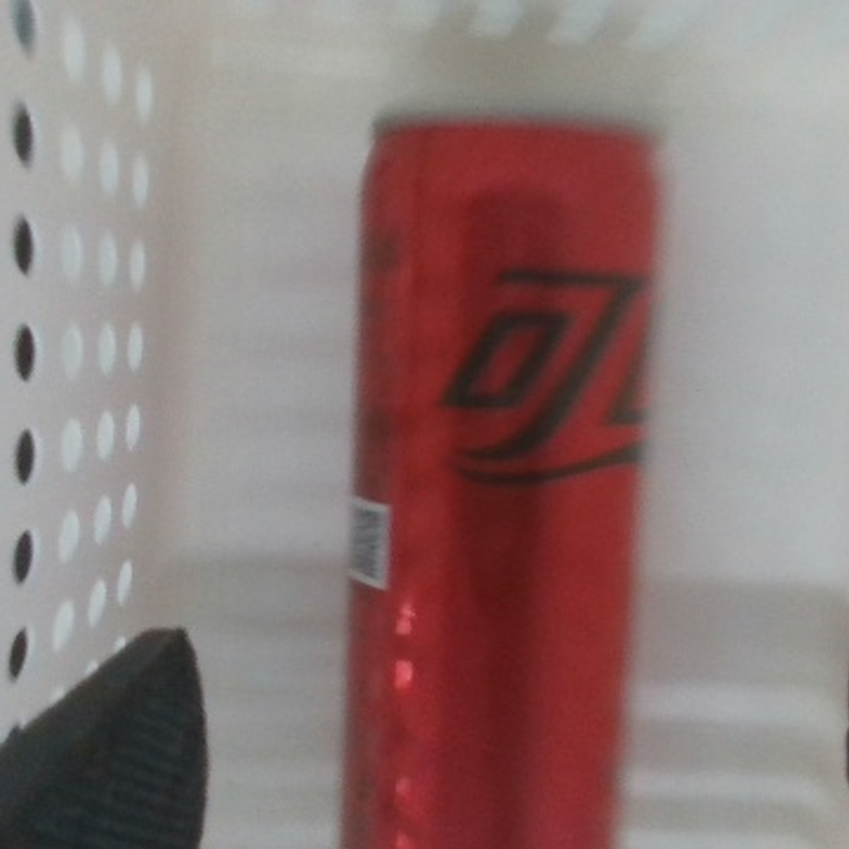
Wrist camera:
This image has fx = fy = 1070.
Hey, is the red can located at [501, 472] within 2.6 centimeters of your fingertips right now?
no
